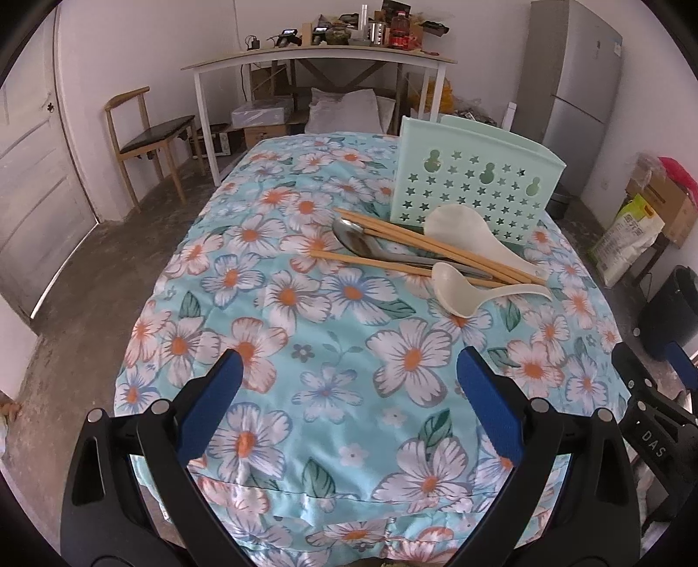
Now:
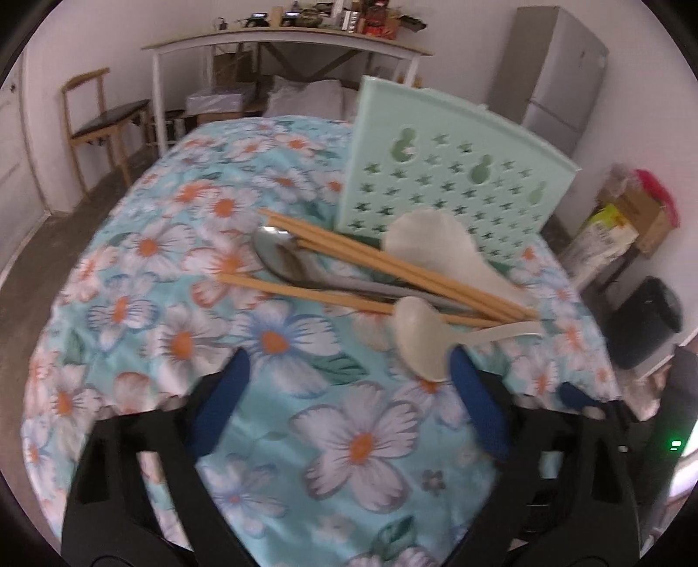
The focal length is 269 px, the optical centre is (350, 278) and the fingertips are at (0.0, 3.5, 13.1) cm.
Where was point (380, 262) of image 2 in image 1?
[422, 242]
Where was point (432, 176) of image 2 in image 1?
[453, 180]
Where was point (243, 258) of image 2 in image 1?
[326, 241]
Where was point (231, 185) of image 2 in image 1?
[308, 191]
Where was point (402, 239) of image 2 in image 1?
[436, 226]
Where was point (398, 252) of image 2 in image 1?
[435, 235]
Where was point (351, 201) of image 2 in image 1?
[400, 201]
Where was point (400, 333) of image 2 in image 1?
[437, 287]
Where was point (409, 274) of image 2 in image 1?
[444, 250]
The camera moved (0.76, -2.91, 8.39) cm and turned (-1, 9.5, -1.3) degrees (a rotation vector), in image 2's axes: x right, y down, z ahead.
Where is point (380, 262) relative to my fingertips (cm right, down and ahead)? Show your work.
In image 1: (422, 242)
Lens distortion: small
Corrected for the turn = (422, 242) rotated by (1, -9.5, 1.3) degrees = (377, 239)
Shift in y = 239 - 262 = -23 px
Pixels from centre = 239 - 278 = -39 px
Depth = (focal length × move down - pixels from centre × move ahead) / shift = (269 × (-2.91) - (-39) × 8.39) / (-23) = (-782.79 - (-327.21)) / (-23) = -455.58 / (-23) = 19.8 cm
Right of the camera = (x - centre x) × depth / focal length = (380 - 350) × 19.8 / 269 = 2.2 cm
Down from the camera = (y - centre y) × depth / focal length = (262 - 278) × 19.8 / 269 = -1.2 cm
From the fingertips = (right, down, depth) - fingertips = (2.2, -1.2, 19.8) - (0.0, 3.5, 13.1) = (2.2, -4.7, 6.7) cm
Between the fingers? no
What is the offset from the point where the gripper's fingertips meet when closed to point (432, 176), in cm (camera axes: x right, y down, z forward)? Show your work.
In image 1: (453, 180)
Lens distortion: too large to triangulate
Depth ≈ 17.0 cm
Right of the camera ≈ 5.6 cm
Down from the camera ≈ -7.0 cm
From the fingertips = (right, down, depth) - fingertips = (5.6, -7.0, 17.0) - (0.0, 3.5, 13.1) = (5.6, -10.5, 3.9) cm
Between the fingers? no
